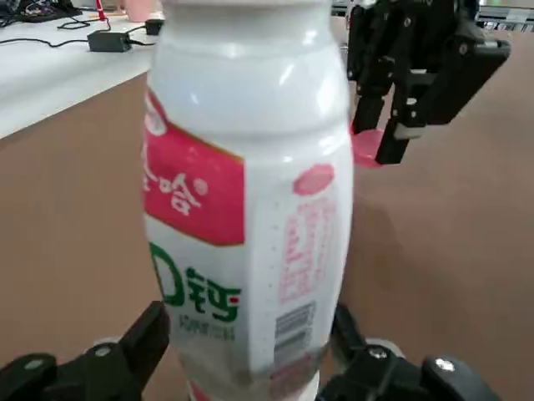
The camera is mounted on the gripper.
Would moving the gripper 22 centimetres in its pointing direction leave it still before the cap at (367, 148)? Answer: Nope.
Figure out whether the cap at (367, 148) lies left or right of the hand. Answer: I'd say right.
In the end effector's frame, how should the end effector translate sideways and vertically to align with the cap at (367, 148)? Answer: Shift 9.3 centimetres to the right and 8.4 centimetres up.
